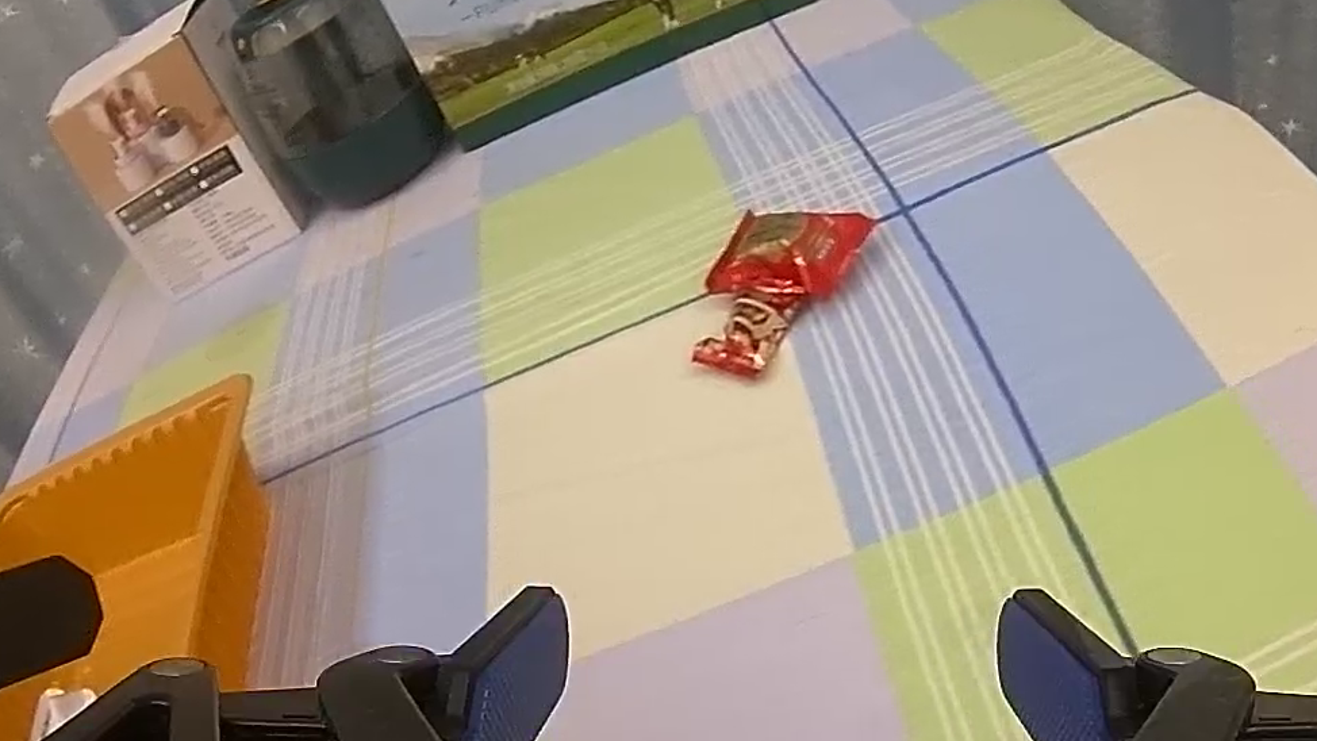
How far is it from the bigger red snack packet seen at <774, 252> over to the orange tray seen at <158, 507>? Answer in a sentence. The segment joining the bigger red snack packet seen at <774, 252> and the orange tray seen at <158, 507> has a length of 13.9 inches.
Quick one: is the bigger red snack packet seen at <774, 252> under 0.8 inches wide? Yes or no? no
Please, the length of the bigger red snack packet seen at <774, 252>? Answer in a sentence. The actual length of the bigger red snack packet seen at <774, 252> is close to 2.4 inches.
